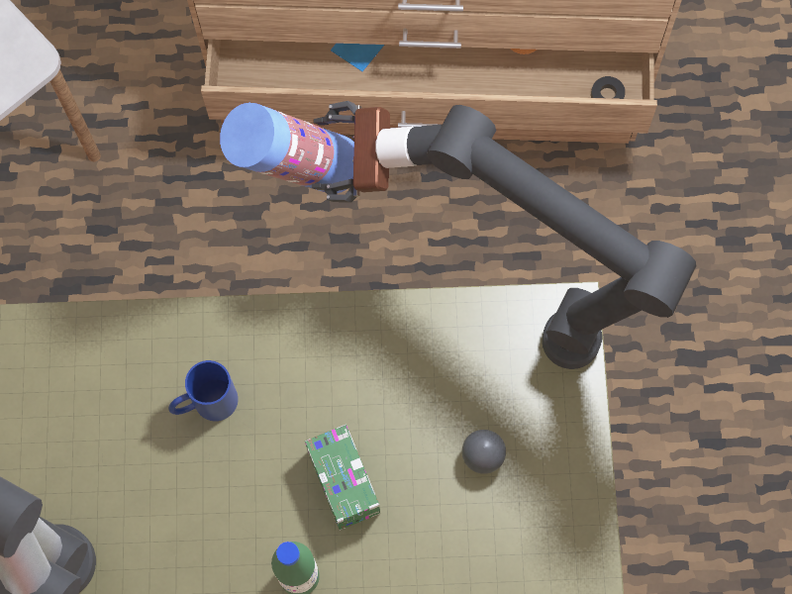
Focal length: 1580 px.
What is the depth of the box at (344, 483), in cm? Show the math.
Real size ≈ 14.0 cm
Edges: (324, 432), (360, 520)
Apparent size = √((360 − 324)² + (520 − 432)²) = 95 px
Depth = focal length × real size / apparent size = 1580 × 14.0 / 95 = 232.8 cm
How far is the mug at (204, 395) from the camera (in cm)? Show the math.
Real size ≈ 8.2 cm
Edges: (201, 414), (210, 361)
Apparent size = √((210 − 201)² + (414 − 361)²) = 54 px
Depth = focal length × real size / apparent size = 1580 × 8.2 / 54 = 239.9 cm
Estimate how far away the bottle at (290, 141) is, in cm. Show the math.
Real size ≈ 8.6 cm
Edges: (279, 178), (297, 119)
Apparent size = √((297 − 279)² + (178 − 119)²) = 62 px
Depth = focal length × real size / apparent size = 1580 × 8.6 / 62 = 219.2 cm
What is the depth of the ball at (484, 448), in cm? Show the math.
Real size ≈ 6.5 cm
Edges: (484, 430), (484, 473)
Apparent size = 473 − 430 = 43 px
Depth = focal length × real size / apparent size = 1580 × 6.5 / 43 = 238.8 cm
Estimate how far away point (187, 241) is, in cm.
341.8
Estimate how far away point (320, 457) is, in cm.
234.0
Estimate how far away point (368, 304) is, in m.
2.491
